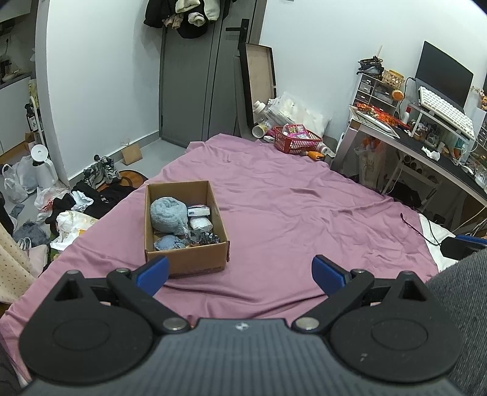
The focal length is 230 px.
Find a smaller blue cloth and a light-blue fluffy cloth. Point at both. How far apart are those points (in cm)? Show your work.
Smaller blue cloth: pixel (168, 242), depth ~ 47.8 cm
Light-blue fluffy cloth: pixel (168, 212), depth ~ 48.1 cm
Offset in the image plane ~ 6.7 cm
Depth offset = 48.1 - 47.8 = 0.3 cm
Distance = sqrt(offset in the image plane**2 + depth offset**2) = sqrt(6.7**2 + 0.3**2) = 6.7 cm
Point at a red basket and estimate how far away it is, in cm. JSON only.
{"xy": [286, 145], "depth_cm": 91.1}
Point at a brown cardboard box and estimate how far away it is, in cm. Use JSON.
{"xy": [197, 260], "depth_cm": 42.0}
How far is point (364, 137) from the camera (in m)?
1.076
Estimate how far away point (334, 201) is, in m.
0.699
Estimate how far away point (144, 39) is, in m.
1.180
